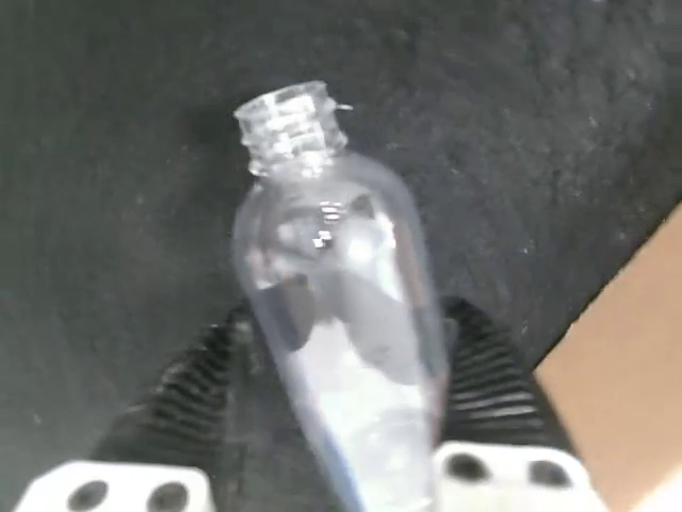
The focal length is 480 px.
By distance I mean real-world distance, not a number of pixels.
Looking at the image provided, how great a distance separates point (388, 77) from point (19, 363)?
13.2 centimetres

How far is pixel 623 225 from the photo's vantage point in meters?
0.137

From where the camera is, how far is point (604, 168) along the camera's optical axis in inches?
5.06

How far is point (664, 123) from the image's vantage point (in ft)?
0.408

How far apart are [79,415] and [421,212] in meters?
0.123

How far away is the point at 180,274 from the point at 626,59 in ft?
0.411

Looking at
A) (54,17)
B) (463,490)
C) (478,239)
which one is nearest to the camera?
(463,490)

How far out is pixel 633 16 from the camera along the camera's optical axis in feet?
0.365

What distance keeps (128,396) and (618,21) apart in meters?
0.167

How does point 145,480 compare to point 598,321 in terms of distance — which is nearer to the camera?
point 145,480

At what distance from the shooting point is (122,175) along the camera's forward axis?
0.393ft

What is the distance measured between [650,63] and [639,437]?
90 mm

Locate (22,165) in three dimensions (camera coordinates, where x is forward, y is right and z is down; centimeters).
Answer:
(11.7, -7.5, -2.1)

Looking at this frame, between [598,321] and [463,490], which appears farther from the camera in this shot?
[598,321]

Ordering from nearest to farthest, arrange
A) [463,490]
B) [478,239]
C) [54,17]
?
[463,490] → [54,17] → [478,239]

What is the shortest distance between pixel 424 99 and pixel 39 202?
99mm

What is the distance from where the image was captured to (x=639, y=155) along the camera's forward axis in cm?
12.8

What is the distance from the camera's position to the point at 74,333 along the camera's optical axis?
0.459 ft

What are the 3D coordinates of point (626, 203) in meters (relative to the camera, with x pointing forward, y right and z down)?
(0.134, 0.080, -0.013)

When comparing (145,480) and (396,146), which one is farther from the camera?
(396,146)

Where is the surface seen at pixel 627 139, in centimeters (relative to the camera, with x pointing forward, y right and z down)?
(12.6, 7.6, -2.9)

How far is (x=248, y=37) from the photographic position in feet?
0.355

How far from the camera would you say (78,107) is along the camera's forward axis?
0.368 ft
